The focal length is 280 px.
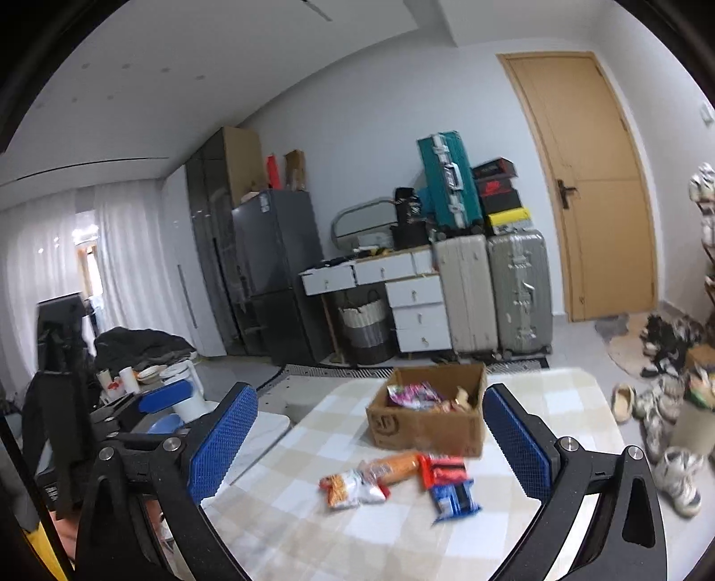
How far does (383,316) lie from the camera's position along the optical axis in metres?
2.034

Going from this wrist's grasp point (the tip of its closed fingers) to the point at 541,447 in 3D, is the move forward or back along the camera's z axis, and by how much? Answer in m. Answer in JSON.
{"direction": "back", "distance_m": 0.065}

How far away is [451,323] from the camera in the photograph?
5.607 feet

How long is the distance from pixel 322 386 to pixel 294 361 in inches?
24.73

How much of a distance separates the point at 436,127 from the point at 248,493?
8.173 feet

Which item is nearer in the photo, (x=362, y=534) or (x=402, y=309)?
(x=362, y=534)

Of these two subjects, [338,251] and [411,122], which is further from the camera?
[338,251]

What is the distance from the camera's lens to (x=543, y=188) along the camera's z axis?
167.5 centimetres

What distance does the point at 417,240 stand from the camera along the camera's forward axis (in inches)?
67.61

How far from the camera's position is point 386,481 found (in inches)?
14.46

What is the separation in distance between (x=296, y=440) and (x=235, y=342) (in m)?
2.652

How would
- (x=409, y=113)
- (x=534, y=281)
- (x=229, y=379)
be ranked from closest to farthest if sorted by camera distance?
(x=534, y=281) < (x=409, y=113) < (x=229, y=379)

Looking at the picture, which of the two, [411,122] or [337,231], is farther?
[337,231]

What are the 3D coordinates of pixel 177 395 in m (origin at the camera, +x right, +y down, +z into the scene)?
(-0.178, 0.079, 0.199)

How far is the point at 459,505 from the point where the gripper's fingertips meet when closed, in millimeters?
312

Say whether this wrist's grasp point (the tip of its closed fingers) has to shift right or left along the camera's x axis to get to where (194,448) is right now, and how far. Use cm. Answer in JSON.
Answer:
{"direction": "left", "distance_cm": 5.4}

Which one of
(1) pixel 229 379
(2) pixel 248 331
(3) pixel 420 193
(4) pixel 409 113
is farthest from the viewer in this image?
(2) pixel 248 331

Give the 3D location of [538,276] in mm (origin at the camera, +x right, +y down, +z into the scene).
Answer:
(998, -197, 1387)

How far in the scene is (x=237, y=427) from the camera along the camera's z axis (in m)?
0.088

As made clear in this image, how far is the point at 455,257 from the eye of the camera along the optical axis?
1572 mm

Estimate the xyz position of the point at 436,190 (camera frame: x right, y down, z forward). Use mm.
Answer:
(418, -748, 1562)

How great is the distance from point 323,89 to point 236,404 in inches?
119.74

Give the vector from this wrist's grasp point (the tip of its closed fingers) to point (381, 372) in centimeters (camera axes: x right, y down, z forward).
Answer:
(8.7, 39.9, 177.3)

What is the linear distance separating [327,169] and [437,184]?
1.267m

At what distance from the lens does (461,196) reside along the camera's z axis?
4.962 feet

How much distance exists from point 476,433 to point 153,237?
4120 mm

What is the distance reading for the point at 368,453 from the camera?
49.5 cm
